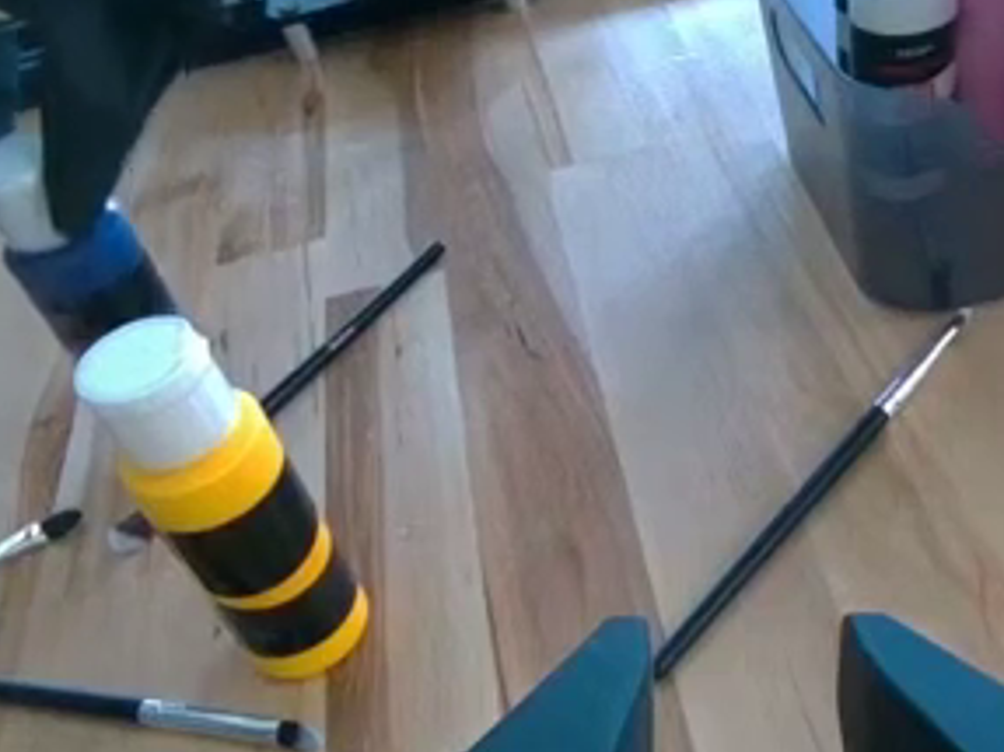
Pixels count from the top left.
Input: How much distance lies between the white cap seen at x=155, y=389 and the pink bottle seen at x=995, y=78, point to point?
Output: Going straight from the white cap seen at x=155, y=389 to the pink bottle seen at x=995, y=78 covers 10.0 in.
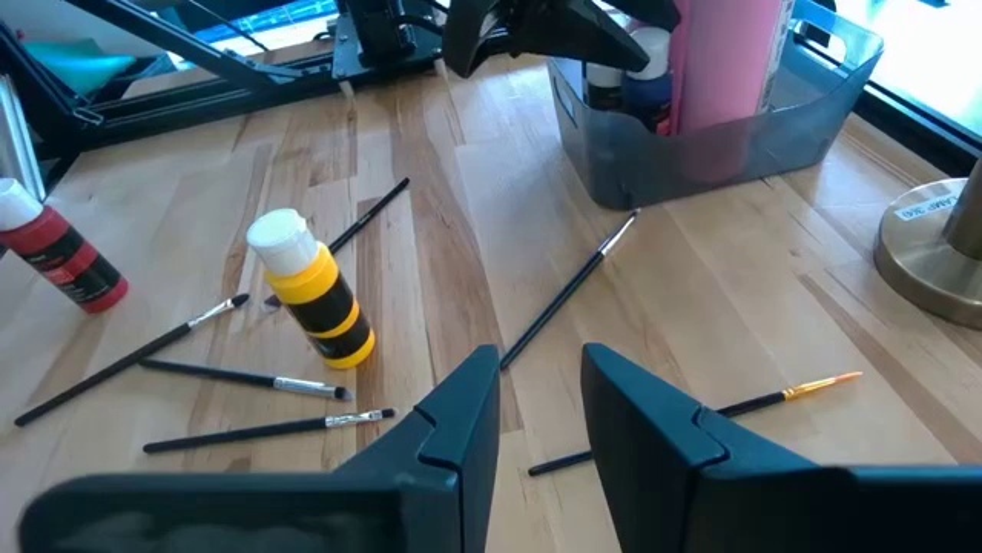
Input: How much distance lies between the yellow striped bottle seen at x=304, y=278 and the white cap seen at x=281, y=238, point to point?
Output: Going straight from the yellow striped bottle seen at x=304, y=278 to the white cap seen at x=281, y=238 covers 1.0 in.
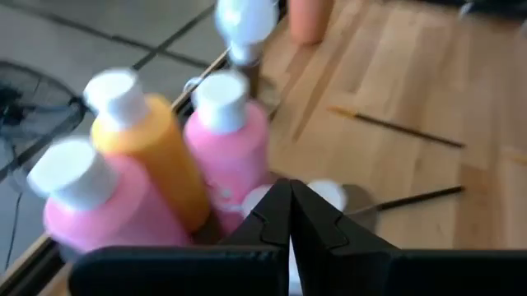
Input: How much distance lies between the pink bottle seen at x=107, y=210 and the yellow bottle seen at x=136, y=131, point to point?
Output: Going straight from the pink bottle seen at x=107, y=210 to the yellow bottle seen at x=136, y=131 covers 1.9 in.
